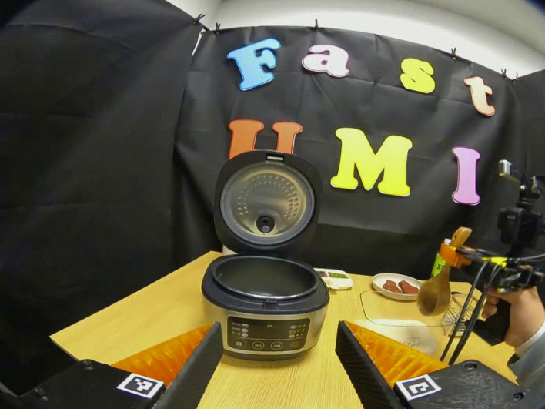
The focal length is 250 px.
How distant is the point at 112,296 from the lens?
75.3 cm

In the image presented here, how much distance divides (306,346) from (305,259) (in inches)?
25.85

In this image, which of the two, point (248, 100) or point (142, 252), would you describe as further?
point (248, 100)

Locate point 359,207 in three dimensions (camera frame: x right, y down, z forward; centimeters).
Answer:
(35.7, 1.1, 95.9)

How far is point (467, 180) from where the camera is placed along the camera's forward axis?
2.780ft

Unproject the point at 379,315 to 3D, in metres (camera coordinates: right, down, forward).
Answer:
(0.269, 0.316, 0.518)

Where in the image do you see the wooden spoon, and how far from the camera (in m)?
(438, 287), 0.323 m

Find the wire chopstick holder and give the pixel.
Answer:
(459, 313)

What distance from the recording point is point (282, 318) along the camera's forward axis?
0.307m

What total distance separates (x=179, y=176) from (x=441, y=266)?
1144 mm

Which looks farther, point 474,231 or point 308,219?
point 474,231

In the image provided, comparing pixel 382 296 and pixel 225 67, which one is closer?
pixel 382 296

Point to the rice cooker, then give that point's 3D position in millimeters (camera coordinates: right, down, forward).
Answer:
(265, 313), at (-11, 168, 304)

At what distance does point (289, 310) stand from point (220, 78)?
3.873 feet

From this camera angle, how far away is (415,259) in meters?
0.916

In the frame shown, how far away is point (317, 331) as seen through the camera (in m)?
0.339

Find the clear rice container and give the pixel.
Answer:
(406,322)

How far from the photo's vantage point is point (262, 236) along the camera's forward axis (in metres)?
0.512

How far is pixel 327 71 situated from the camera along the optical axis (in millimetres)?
984

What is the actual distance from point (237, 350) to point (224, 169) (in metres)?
0.361

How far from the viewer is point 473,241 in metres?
0.857

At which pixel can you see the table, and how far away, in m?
(275, 403), 0.223 m
